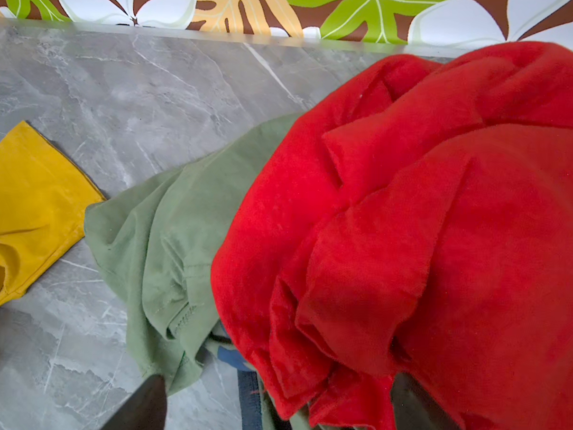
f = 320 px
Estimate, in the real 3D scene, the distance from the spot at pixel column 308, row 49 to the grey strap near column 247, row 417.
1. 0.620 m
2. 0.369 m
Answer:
2
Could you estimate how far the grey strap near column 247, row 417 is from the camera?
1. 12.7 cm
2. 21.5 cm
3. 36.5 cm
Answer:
2
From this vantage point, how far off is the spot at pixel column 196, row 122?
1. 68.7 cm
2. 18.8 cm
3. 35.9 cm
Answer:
3
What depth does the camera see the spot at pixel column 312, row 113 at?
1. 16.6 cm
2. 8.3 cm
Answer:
1
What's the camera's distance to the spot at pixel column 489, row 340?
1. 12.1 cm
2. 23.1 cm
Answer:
1
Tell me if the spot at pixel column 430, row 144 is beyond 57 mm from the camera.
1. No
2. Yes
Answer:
2
